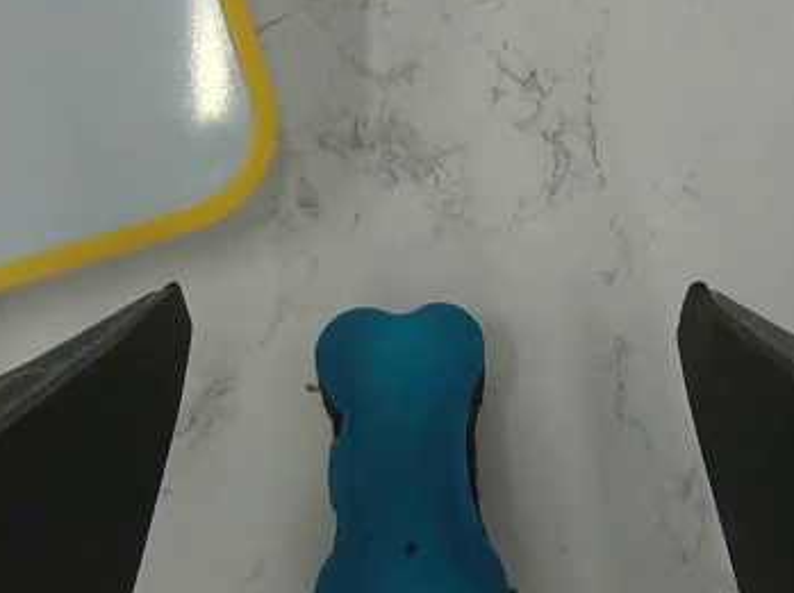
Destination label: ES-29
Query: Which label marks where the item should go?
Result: The item should go to the place labelled ES-29.
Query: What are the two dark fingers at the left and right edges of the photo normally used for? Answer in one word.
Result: Gripping
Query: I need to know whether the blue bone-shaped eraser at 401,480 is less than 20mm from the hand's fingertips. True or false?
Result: False
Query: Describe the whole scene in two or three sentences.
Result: A blue bone-shaped object with dark sides lies on a white, grey-veined surface, between two dark gripper fingers at the left and right edges. In the upper left is part of a shiny pale panel with a rounded yellow border.
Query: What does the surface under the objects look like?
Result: It is a white, marble-like surface with grey veins.
